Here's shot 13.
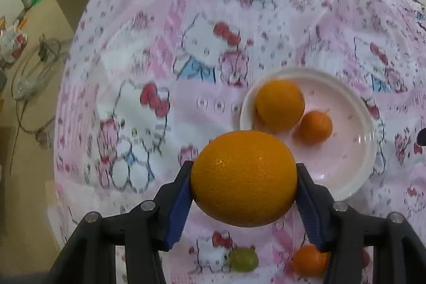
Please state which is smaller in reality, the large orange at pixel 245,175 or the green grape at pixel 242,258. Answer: the green grape
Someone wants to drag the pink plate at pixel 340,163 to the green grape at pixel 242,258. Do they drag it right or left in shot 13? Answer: left
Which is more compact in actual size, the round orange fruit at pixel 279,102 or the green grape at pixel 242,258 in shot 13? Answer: the green grape
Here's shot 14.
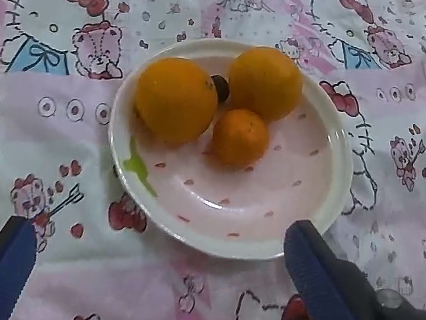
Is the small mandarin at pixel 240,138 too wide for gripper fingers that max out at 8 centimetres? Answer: no
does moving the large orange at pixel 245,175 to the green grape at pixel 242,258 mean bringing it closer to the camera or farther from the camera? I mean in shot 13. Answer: farther
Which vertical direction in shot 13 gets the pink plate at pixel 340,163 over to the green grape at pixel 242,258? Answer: down
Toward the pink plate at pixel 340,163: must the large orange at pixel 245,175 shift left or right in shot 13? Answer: right
